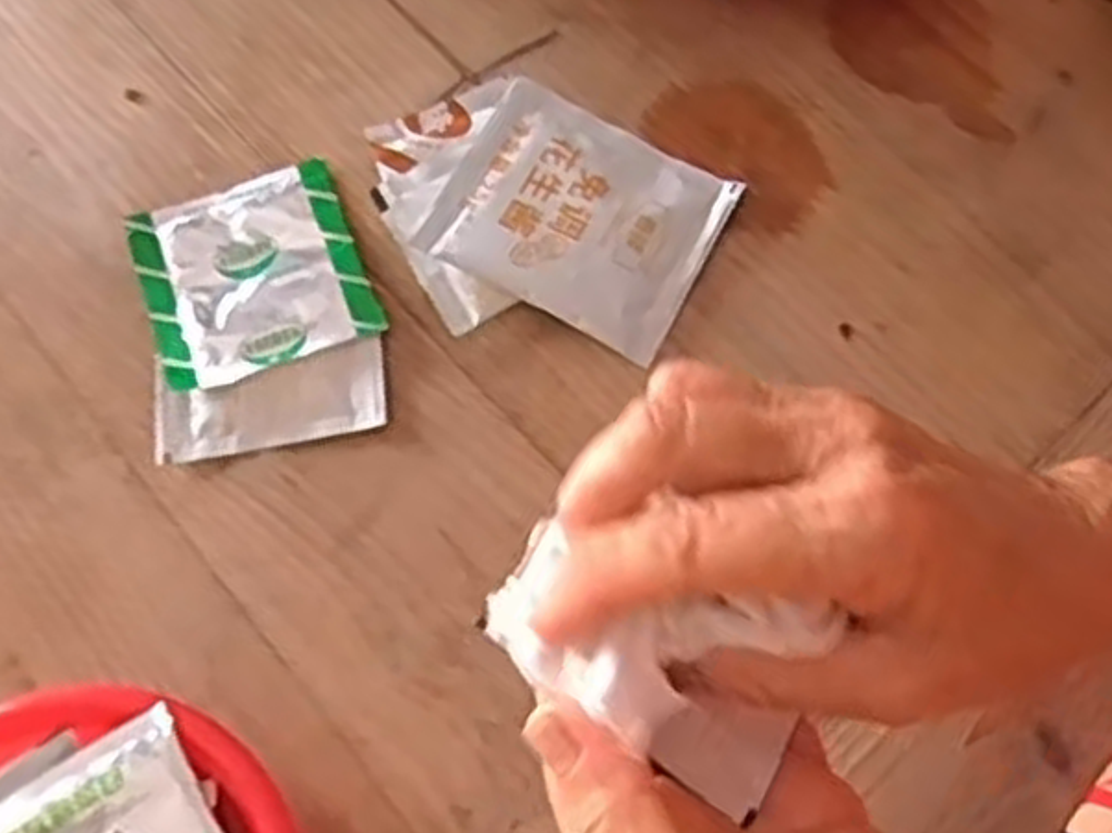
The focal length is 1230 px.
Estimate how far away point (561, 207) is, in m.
0.442
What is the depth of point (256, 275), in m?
0.436
